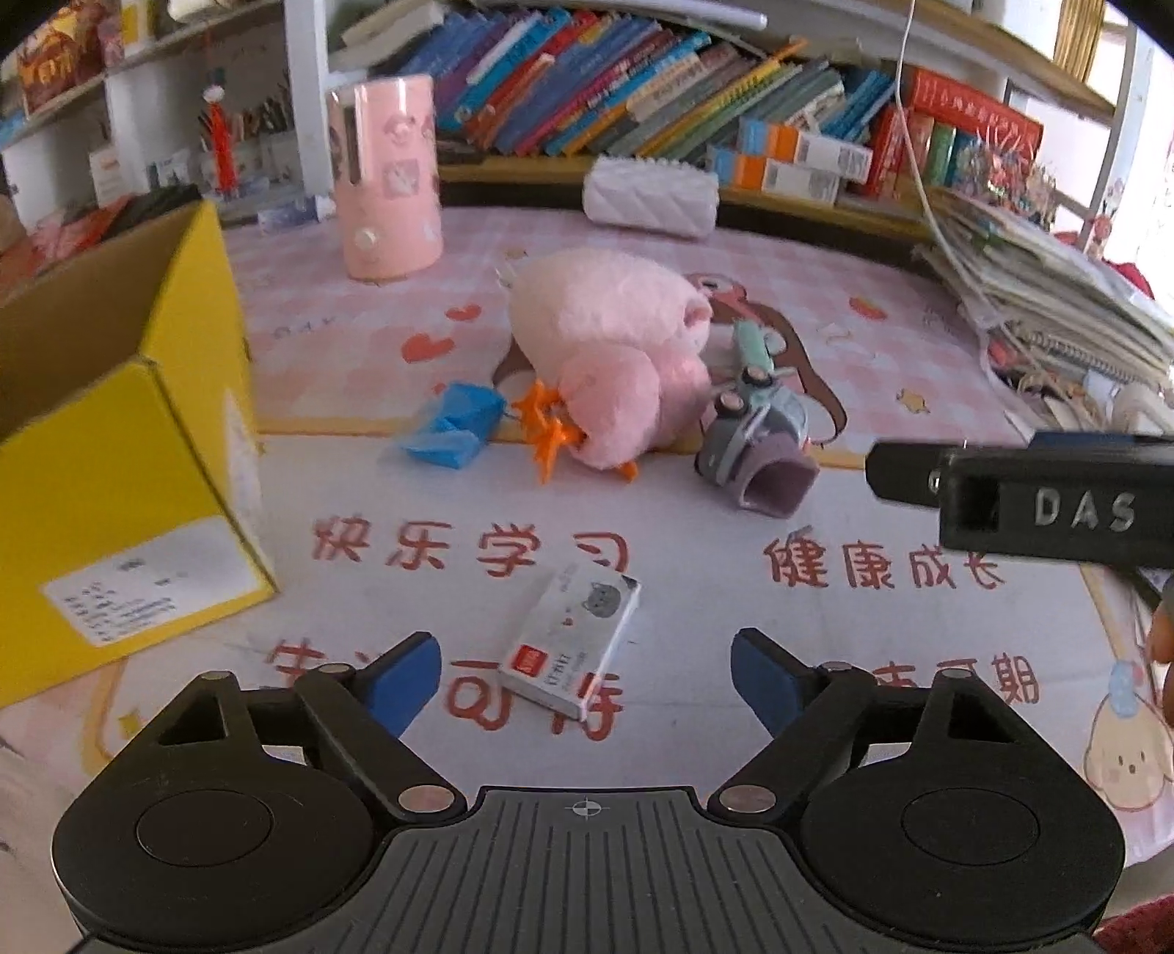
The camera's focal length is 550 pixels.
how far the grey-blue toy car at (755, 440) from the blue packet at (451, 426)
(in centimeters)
13.4 centimeters
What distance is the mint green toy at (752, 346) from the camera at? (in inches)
11.7 inches
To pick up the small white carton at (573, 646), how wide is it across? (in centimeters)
3.2 centimeters
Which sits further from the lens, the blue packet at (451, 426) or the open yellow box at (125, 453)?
the blue packet
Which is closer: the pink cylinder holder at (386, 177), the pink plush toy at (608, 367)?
the pink plush toy
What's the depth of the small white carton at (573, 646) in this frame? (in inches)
7.0 inches
